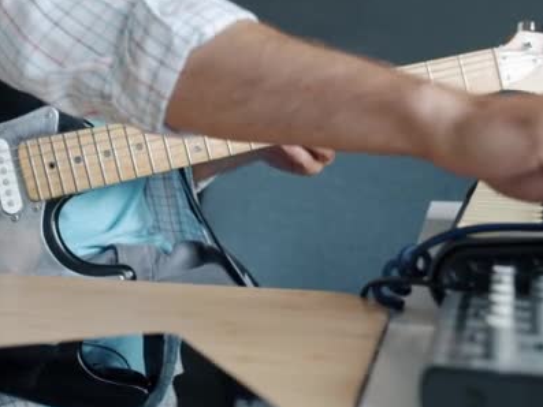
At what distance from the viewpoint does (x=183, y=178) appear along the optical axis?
3.38 feet

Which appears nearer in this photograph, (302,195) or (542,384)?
(542,384)

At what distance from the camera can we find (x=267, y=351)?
0.51 metres

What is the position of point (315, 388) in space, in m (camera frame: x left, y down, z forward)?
(-0.02, 0.08, 0.46)

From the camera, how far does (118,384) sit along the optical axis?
75cm

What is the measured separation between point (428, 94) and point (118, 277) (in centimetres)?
46

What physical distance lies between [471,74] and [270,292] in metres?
0.51

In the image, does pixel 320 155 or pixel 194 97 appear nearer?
pixel 194 97

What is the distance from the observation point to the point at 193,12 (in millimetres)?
492

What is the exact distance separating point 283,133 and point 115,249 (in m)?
0.47

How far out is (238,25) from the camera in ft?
1.61

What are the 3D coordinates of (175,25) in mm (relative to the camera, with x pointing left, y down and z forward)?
(47, -87, 488)

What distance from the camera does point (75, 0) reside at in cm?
53

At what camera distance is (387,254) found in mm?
1602

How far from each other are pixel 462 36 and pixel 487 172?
125 cm

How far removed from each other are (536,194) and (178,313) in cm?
22

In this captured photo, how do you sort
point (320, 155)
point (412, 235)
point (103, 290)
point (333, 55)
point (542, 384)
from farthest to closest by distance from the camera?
point (412, 235), point (320, 155), point (103, 290), point (333, 55), point (542, 384)

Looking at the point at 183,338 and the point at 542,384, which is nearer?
the point at 542,384

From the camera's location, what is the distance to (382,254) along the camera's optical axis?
5.25 ft

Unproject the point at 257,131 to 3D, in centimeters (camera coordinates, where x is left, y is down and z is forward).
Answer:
(1, -4, 49)

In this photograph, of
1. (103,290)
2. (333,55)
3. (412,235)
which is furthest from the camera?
(412,235)

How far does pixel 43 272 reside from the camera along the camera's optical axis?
876 mm

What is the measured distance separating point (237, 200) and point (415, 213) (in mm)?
282
